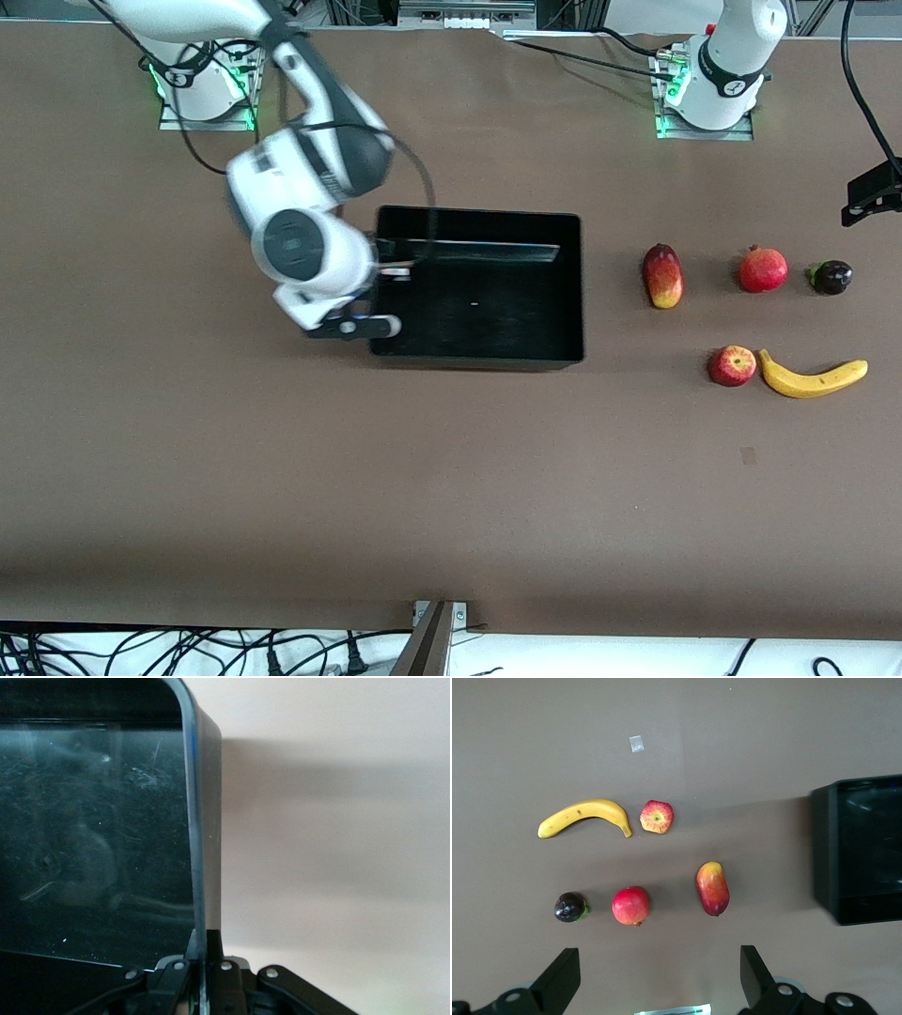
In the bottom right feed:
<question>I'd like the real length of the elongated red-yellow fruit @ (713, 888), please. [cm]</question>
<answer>Roughly 11.5 centimeters.</answer>
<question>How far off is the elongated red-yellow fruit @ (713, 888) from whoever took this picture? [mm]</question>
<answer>That's 574 millimeters.</answer>
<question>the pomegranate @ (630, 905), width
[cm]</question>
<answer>Approximately 7.8 centimeters.</answer>
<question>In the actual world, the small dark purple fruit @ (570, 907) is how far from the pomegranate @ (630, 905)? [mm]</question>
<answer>126 millimeters or so.</answer>
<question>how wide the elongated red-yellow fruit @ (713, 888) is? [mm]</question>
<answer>Approximately 63 millimeters.</answer>
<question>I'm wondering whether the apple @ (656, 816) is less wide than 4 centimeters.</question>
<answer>no</answer>
